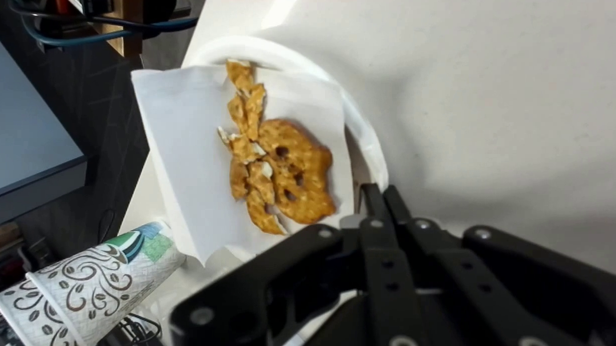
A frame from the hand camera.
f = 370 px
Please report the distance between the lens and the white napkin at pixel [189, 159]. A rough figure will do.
216 mm.
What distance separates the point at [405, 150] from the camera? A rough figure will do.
167 mm.
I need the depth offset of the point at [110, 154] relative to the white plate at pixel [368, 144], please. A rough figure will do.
3008 mm.
